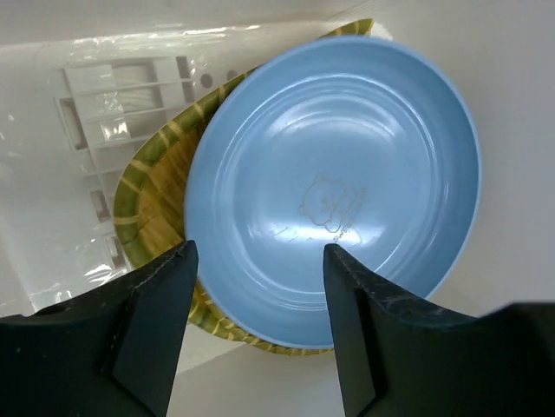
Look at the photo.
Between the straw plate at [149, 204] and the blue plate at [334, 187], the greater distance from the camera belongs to the blue plate.
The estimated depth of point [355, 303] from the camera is 9 cm.
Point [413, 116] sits 21 cm from the camera.
